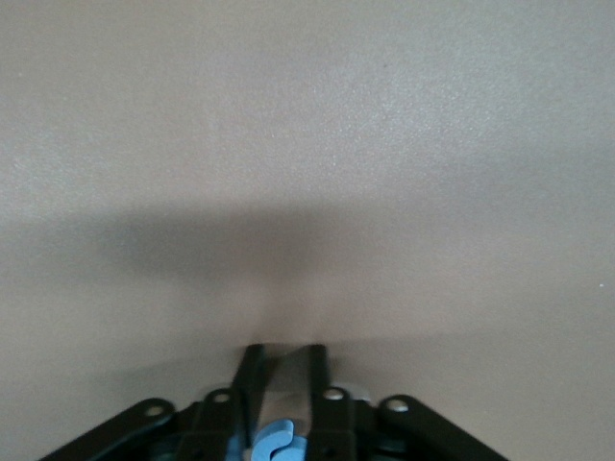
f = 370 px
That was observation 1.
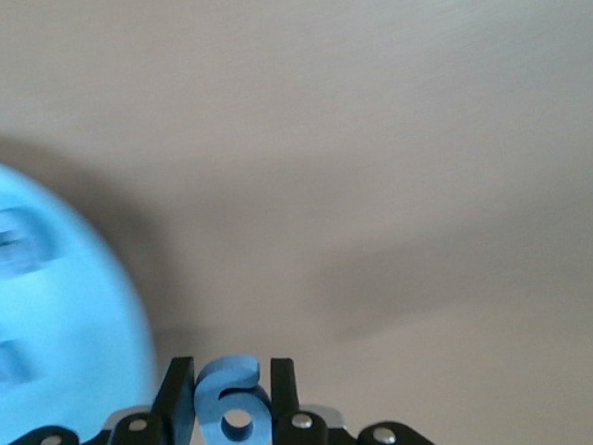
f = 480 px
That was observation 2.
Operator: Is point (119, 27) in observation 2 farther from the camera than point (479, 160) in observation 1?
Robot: yes
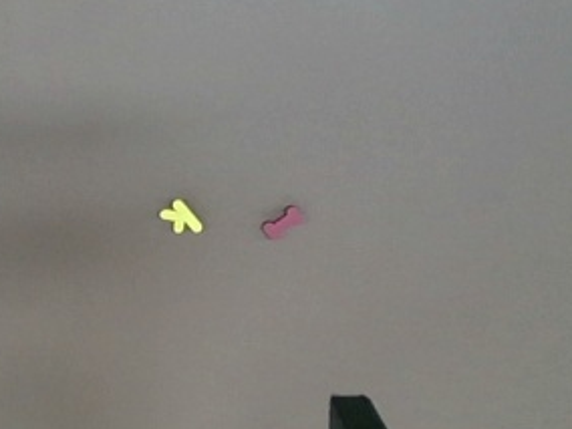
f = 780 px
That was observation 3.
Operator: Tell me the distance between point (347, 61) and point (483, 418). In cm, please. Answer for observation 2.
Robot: approximately 18.5 cm
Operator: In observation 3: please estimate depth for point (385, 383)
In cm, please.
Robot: approximately 72.7 cm
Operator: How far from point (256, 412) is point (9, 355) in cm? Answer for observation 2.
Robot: approximately 15.0 cm
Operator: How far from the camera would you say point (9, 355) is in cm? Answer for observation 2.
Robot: approximately 22.3 cm
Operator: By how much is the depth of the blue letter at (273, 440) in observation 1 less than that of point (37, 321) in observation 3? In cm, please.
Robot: 51.5 cm
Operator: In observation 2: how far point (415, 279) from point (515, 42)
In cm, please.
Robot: approximately 11.0 cm
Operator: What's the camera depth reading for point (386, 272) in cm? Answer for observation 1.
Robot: approximately 14.9 cm
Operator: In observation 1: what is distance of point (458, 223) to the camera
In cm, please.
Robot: approximately 14.6 cm
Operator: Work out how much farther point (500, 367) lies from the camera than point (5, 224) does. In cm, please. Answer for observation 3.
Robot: approximately 9.9 cm
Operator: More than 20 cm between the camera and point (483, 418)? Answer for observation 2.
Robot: yes
